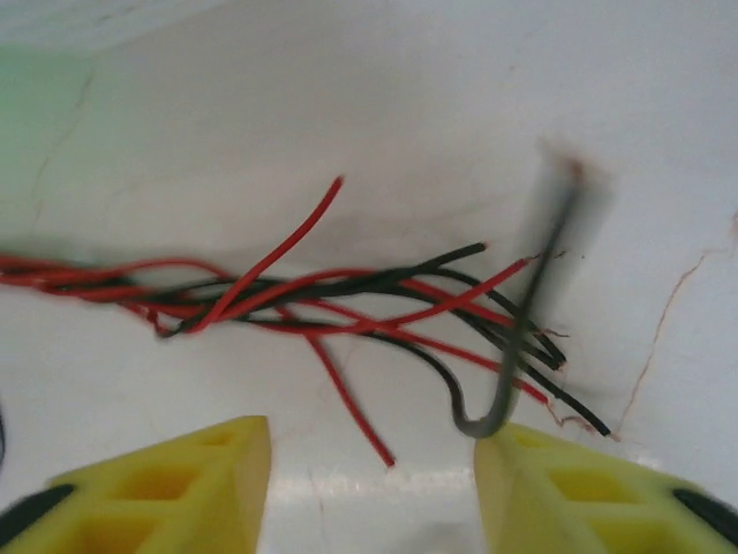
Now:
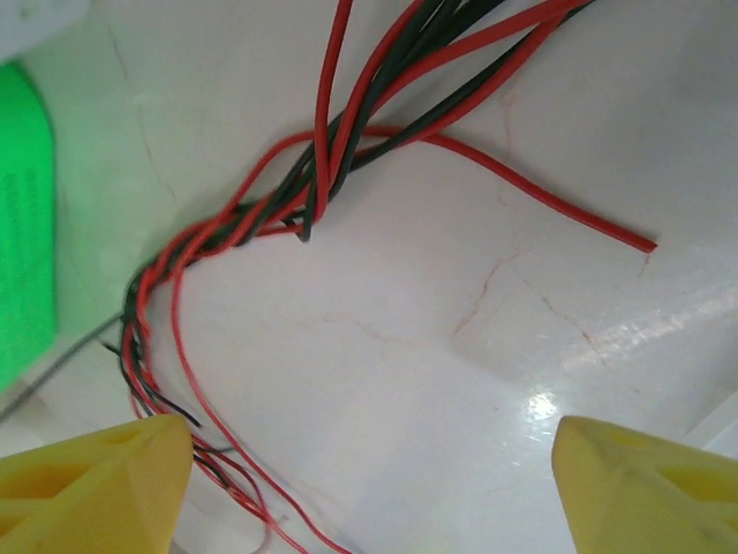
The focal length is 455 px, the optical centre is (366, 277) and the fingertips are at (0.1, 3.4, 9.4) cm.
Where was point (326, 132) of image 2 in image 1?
[246, 288]
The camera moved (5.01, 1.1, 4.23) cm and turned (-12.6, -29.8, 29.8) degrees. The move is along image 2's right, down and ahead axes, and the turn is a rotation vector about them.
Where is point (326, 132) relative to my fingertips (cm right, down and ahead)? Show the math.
Match in image 1: (246, 288)
Lens distortion: small
With the camera's turn undone = (246, 288) rotated by (12.6, 29.8, -29.8) degrees = (473, 186)
Shift in x = 473 − 326 = 147 px
Pixels from centre = 473 − 366 = 107 px
Depth = (focal length × move right − pixels from centre × move ahead) ÷ shift = (455 × 5.01 − 107 × 4.23) ÷ 147 = (2279.55 − 452.61) ÷ 147 = 1826.94 ÷ 147 = 12.4 cm
Right of the camera = (x − centre x) × depth ÷ focal length = (326 − 366) × 12.4 ÷ 455 = -1.1 cm
Down from the camera = (y − centre y) × depth ÷ focal length = (132 − 277) × 12.4 ÷ 455 = -4.0 cm
From the fingertips = (right, down, depth) − fingertips = (-1.1, -4.0, 12.4) − (0.1, 3.4, 9.4) = (-1.2, -7.4, 3.0) cm
Between the fingers? no
